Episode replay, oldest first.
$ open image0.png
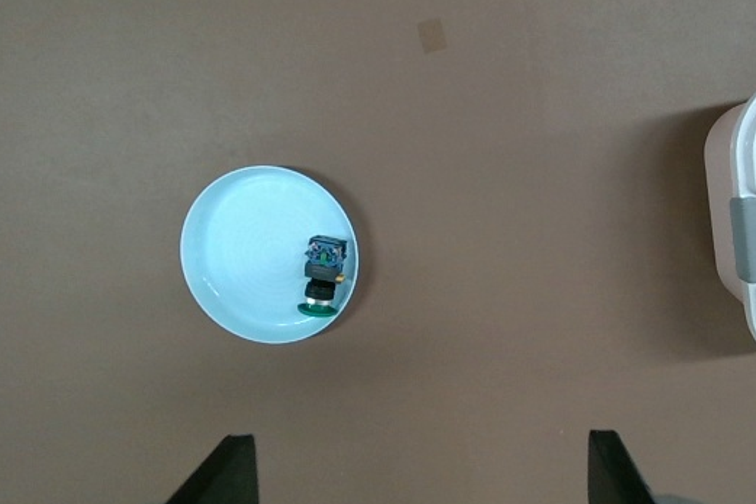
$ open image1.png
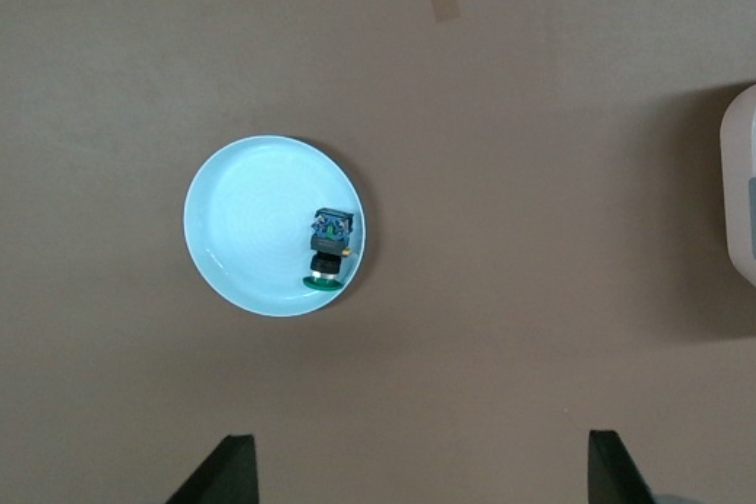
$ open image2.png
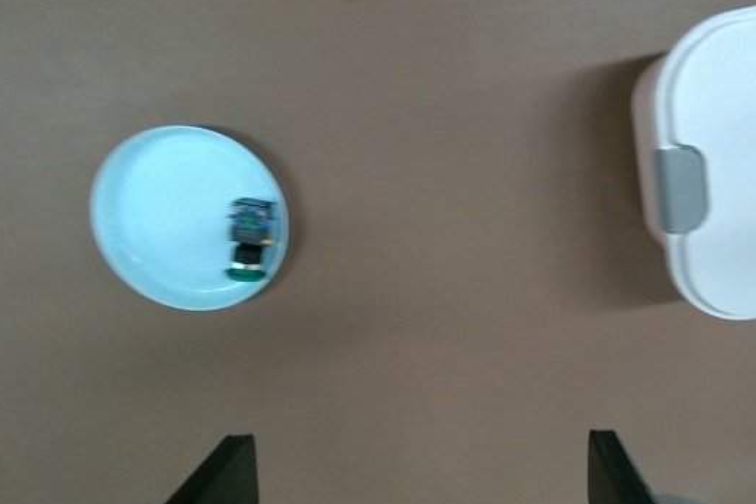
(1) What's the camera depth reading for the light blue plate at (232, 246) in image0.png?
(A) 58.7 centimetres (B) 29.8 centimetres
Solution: A
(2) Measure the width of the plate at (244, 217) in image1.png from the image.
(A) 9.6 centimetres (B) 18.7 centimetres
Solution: B
